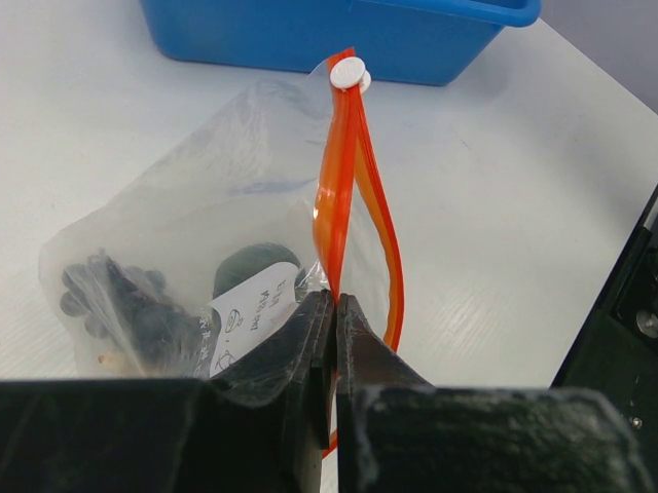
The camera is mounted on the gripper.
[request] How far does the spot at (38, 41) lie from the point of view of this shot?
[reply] 41.8 centimetres
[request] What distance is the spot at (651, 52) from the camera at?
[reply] 58.7 centimetres
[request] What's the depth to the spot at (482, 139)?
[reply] 50.3 centimetres
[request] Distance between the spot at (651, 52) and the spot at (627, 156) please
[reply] 16.3 centimetres
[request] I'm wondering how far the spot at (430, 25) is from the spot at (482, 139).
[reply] 14.7 centimetres
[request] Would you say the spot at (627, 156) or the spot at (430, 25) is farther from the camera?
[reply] The spot at (627, 156)
